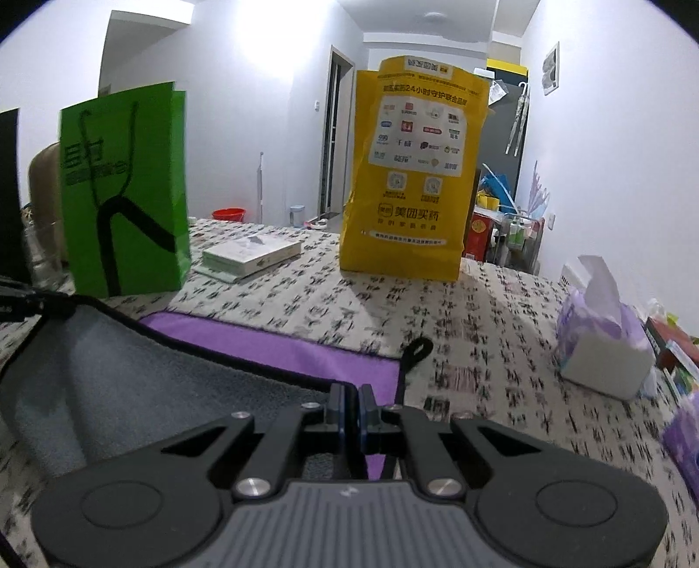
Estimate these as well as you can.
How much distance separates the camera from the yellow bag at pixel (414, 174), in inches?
About 14.7 in from the camera.
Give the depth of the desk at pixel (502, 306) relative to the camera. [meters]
Roughly 0.418 m.
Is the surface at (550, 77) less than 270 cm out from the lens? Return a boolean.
true
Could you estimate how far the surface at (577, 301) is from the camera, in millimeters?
306 mm, roughly.
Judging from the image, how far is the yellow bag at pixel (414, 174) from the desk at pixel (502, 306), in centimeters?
Just about 21.4 cm.
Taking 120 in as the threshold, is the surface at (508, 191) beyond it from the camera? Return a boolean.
false
